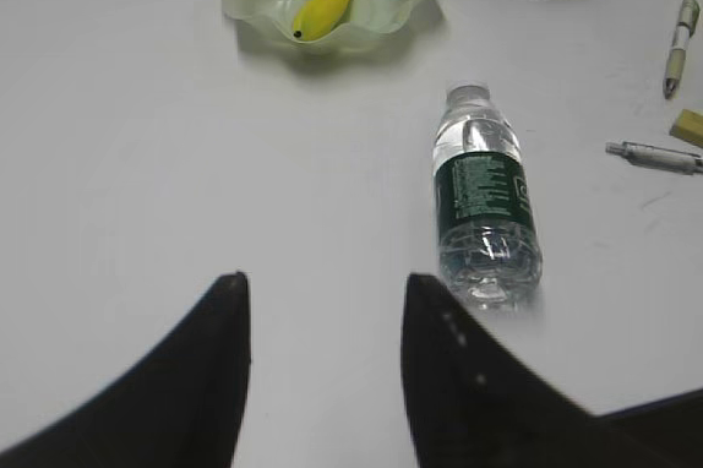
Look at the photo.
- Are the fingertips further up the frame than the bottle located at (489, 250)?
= no
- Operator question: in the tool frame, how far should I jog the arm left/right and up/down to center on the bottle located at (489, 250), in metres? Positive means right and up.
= [0.098, -0.100]
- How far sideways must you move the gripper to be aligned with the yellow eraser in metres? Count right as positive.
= 0.272
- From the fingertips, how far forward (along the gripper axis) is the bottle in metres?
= 0.207
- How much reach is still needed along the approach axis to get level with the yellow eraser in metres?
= 0.327
